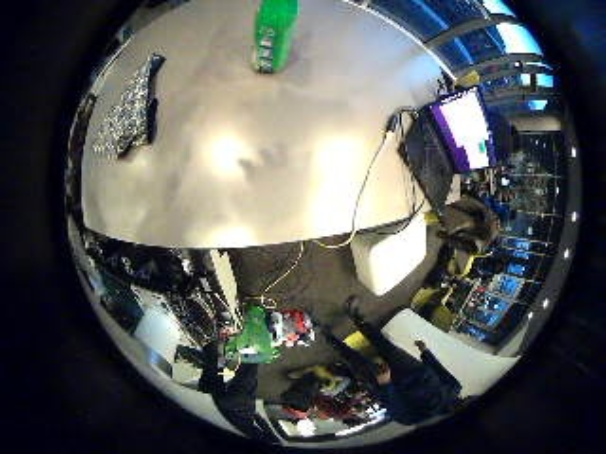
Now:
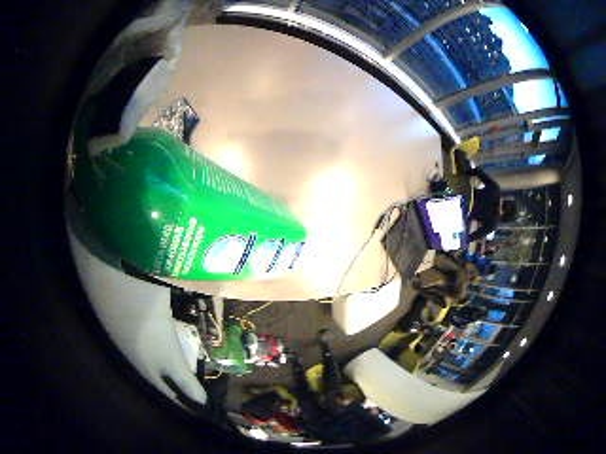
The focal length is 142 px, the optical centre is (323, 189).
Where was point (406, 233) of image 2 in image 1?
[426, 145]
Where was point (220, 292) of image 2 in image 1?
[187, 238]
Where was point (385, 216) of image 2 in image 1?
[395, 118]
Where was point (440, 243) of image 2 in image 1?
[466, 159]
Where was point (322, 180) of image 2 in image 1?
[301, 70]
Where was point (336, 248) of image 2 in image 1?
[337, 153]
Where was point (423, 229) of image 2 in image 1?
[443, 145]
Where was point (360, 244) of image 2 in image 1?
[371, 150]
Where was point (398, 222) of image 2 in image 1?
[413, 130]
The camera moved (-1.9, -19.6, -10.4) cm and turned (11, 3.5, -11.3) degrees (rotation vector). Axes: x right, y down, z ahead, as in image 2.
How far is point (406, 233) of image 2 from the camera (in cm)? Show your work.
Match in image 1: (426, 145)
Lens distortion: too large to triangulate
Depth ≈ 55.6 cm
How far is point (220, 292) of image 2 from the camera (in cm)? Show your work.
Match in image 1: (187, 238)
Lens distortion: too large to triangulate
Depth ≈ 26.6 cm
